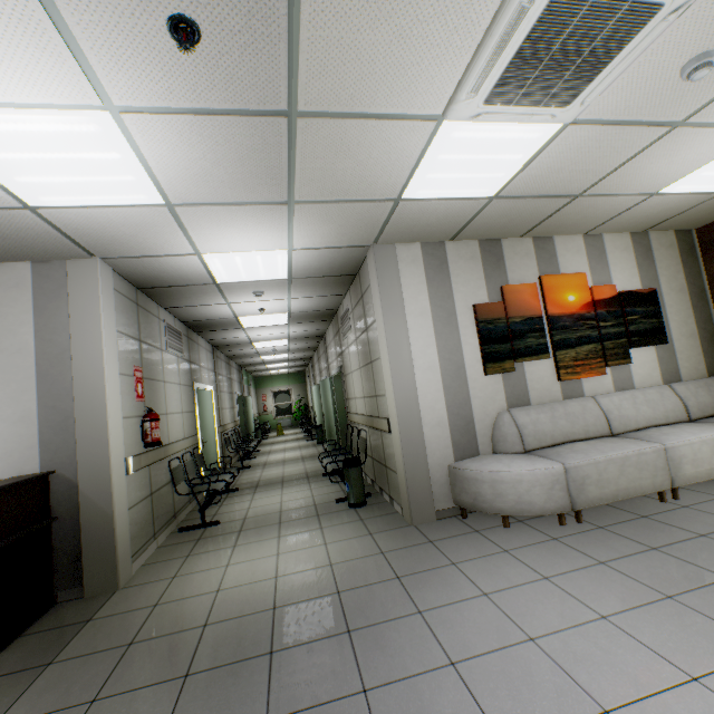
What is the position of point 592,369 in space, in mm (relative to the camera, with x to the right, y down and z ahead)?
(3065, 167, 4637)

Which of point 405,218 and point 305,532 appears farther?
point 305,532

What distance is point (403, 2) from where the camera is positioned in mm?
1647

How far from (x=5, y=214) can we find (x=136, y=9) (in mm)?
2247

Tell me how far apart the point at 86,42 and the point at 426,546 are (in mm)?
4194

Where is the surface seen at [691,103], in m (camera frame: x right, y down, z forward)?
(2.42, -1.84, 2.58)

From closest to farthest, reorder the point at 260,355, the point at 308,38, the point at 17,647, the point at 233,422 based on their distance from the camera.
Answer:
the point at 308,38, the point at 17,647, the point at 233,422, the point at 260,355

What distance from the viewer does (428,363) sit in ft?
14.1

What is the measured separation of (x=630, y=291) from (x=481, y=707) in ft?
17.1

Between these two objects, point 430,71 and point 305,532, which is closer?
point 430,71

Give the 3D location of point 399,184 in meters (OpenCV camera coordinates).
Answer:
(0.38, -1.51, 3.12)

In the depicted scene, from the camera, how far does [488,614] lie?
7.68ft

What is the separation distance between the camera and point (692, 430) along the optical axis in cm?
403

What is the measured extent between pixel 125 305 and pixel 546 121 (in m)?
4.62

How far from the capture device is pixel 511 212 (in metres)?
3.96

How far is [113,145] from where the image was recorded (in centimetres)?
226

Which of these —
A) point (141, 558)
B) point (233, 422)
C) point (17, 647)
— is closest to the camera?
point (17, 647)

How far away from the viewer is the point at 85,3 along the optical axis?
149 cm

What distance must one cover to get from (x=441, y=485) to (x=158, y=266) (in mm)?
4129

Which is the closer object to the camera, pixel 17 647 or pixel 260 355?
pixel 17 647

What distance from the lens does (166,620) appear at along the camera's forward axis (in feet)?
9.08

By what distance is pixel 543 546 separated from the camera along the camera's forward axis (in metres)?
3.14

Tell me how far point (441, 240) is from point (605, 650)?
3977 millimetres
